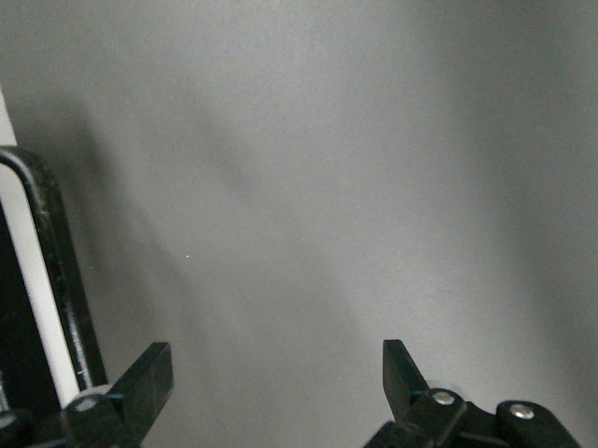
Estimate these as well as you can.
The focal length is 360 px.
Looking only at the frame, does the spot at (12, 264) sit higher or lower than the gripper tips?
higher
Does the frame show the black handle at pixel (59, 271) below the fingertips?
no
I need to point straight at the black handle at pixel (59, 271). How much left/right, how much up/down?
left 3.8 inches / up 1.7 inches
